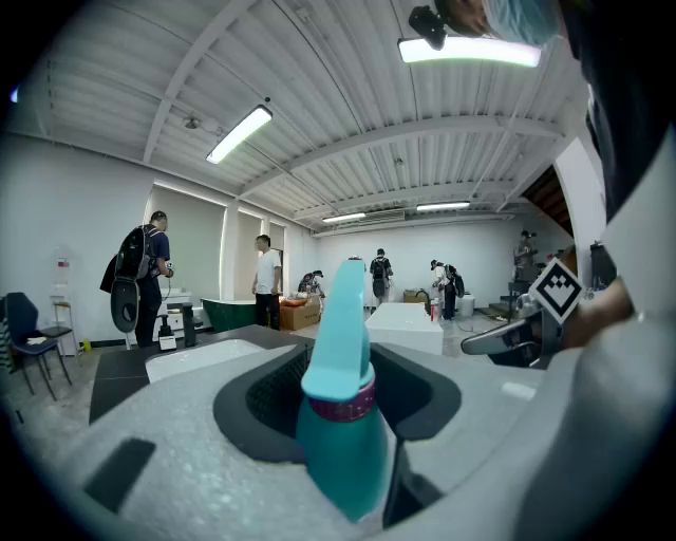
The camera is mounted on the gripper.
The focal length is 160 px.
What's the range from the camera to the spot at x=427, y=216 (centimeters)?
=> 432.4
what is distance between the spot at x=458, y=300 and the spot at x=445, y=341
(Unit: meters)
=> 1.933
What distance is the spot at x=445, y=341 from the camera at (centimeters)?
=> 211.0
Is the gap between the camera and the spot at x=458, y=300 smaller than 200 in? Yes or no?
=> Yes
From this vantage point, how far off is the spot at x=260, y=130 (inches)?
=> 63.8
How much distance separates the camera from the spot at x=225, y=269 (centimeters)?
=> 298.5
